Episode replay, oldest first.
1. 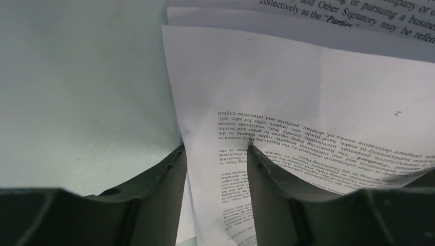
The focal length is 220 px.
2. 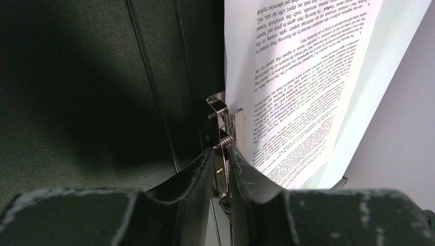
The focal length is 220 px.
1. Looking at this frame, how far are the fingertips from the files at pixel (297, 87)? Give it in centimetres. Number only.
9.1
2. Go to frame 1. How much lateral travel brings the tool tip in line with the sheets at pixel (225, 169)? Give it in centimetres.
right 0.7
